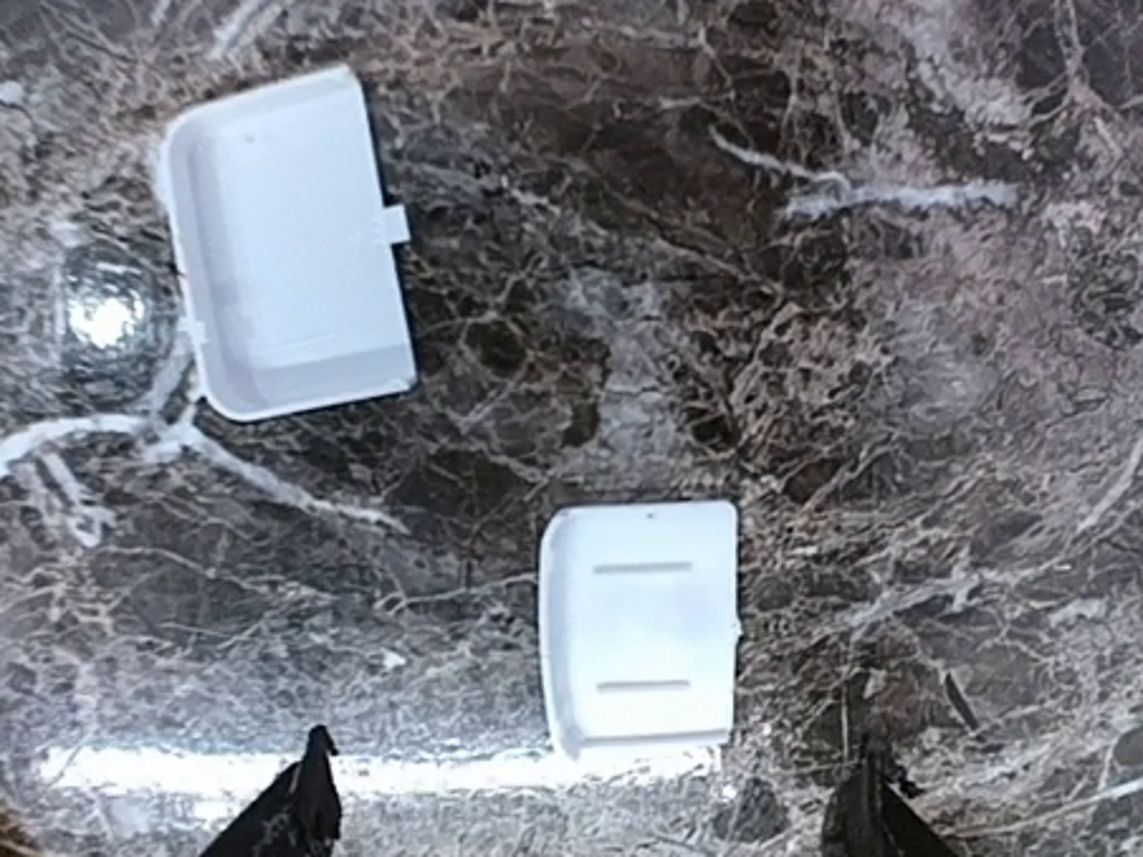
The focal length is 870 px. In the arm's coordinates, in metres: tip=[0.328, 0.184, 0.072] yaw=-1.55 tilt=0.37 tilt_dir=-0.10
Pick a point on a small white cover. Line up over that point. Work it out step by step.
Small white cover: at (646, 633)
Spot straight below the gripper: (568, 645)
Error right in the picture ≈ 0.014 m
Error up in the picture ≈ 0.002 m
Picture right, in the arm's axes = (cos(yaw), sin(yaw)) = (cos(-1.55), sin(-1.55)) = (0.021, -1.000)
Picture up, in the arm's axes = (-sin(yaw), cos(yaw)) = (1.000, 0.021)
Move = error right × picture right + error up × picture up = 0.014 × (0.021, -1.000) + 0.002 × (1.000, 0.021) = (0.002, -0.014) m
New position = tip + move = (0.328, 0.184) + (0.002, -0.014) = (0.330, 0.170) m
Distance to move = √(0.002² + (-0.014)²) = 0.014 m
Lined up before moving (within 0.02 m)? 0.014 < 0.02, so yes
